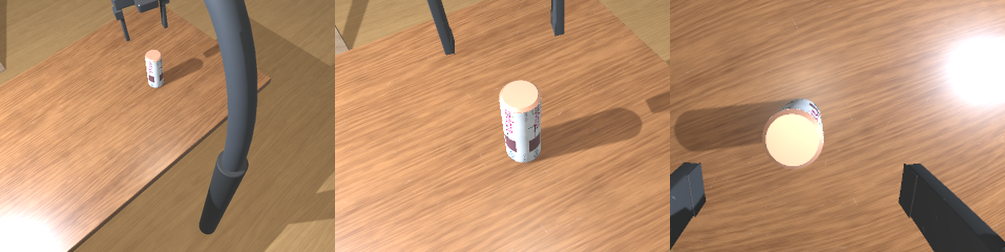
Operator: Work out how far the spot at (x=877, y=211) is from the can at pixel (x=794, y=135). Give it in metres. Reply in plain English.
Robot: Roughly 0.23 m in a straight line.
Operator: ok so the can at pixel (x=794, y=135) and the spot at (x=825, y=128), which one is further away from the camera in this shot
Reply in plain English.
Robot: The spot at (x=825, y=128) is more distant.
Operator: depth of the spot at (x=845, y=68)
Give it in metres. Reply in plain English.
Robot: Approximately 0.34 m.
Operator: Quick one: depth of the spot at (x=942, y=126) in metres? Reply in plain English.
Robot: 0.37 m, roughly.
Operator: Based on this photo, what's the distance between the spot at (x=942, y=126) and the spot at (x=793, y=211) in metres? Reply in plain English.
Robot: 0.25 m or so.
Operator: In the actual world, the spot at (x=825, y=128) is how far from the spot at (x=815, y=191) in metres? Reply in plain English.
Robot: My estimate is 0.09 m.
